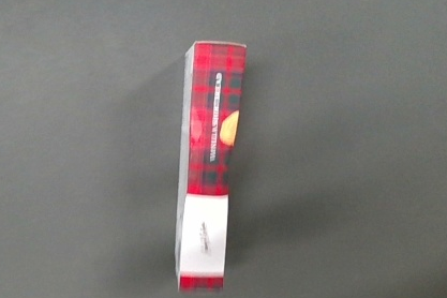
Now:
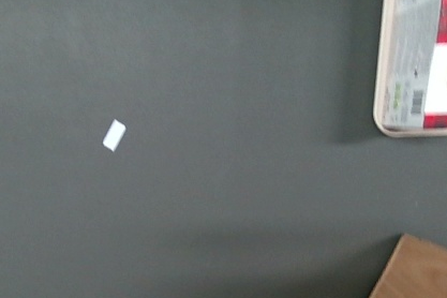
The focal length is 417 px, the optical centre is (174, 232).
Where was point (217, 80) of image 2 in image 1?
[316, 50]
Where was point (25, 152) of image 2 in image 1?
[103, 223]
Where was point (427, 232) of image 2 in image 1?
out of view
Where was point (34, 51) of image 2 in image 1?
[77, 97]
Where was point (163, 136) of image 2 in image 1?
[266, 145]
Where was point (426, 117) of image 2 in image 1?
out of view
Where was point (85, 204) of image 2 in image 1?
hidden
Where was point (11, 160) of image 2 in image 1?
[89, 237]
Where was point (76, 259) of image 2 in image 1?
out of view
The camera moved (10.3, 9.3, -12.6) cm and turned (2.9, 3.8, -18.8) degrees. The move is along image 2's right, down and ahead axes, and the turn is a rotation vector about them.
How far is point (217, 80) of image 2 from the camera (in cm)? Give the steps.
In image 1: (316, 50)
Lens distortion: small
Corrected for the turn = (316, 50) rotated by (-2.9, -3.8, 18.8) degrees = (329, 127)
Shift in x = 329 - 217 = 112 px
Pixels from centre = 329 - 174 = 155 px
Depth = (focal length × move right - pixels from centre × move ahead) / shift = (417 × 10.3 - 155 × (-12.6)) / 112 = (4295.1 - (-1953)) / 112 = 6248.1 / 112 = 55.8 cm
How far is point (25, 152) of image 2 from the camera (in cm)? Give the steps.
In image 1: (103, 223)
Lens distortion: small
Corrected for the turn = (103, 223) rotated by (-2.9, -3.8, 18.8) degrees = (78, 217)
Shift in y = 217 - 152 = 65 px
Pixels from centre = 217 - 232 = -15 px
Depth = (focal length × move down - pixels from centre × move ahead) / shift = (417 × 9.3 - (-15) × (-12.6)) / 65 = (3878.1 - 189) / 65 = 3689.1 / 65 = 56.8 cm
